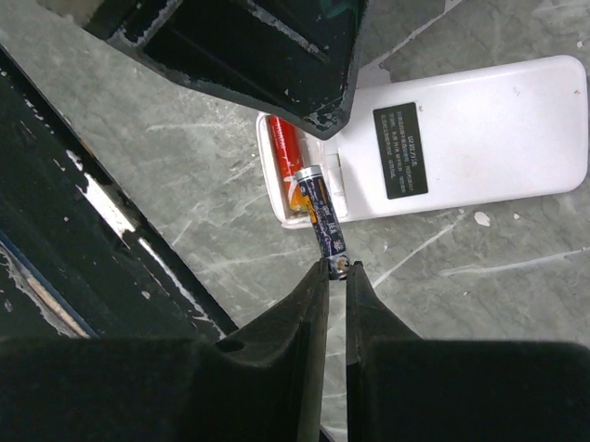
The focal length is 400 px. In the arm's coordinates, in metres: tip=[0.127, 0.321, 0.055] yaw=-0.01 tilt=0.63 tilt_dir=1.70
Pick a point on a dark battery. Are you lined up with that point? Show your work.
Dark battery: pixel (309, 176)
Where the gripper would land if lowered straight down: (352, 236)
Gap right in the picture ≈ -0.010 m
Gap up in the picture ≈ 0.034 m
Picture right, in the arm's axes = (cos(yaw), sin(yaw)) = (cos(-0.01), sin(-0.01)) = (1.000, -0.010)
Picture up, in the arm's axes = (-sin(yaw), cos(yaw)) = (0.010, 1.000)
Move = gap right × picture right + gap up × picture up = -0.010 × (1.000, -0.010) + 0.034 × (0.010, 1.000) = (-0.010, 0.034) m
Goal = tip + move = (0.127, 0.321) + (-0.010, 0.034) = (0.117, 0.355) m
Distance to move = √((-0.010)² + 0.034²) = 0.035 m
Lined up (within 0.02 m)? 0.035 ≥ 0.02, so no
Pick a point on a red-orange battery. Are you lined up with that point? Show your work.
Red-orange battery: pixel (287, 150)
Where the gripper would land if lowered straight down: (352, 236)
Gap right in the picture ≈ -0.025 m
Gap up in the picture ≈ 0.042 m
Picture right, in the arm's axes = (cos(yaw), sin(yaw)) = (cos(-0.01), sin(-0.01)) = (1.000, -0.010)
Picture up, in the arm's axes = (-sin(yaw), cos(yaw)) = (0.010, 1.000)
Move = gap right × picture right + gap up × picture up = -0.025 × (1.000, -0.010) + 0.042 × (0.010, 1.000) = (-0.025, 0.042) m
Goal = tip + move = (0.127, 0.321) + (-0.025, 0.042) = (0.102, 0.363) m
Distance to move = √((-0.025)² + 0.042²) = 0.049 m
Lined up (within 0.02 m)? 0.049 ≥ 0.02, so no
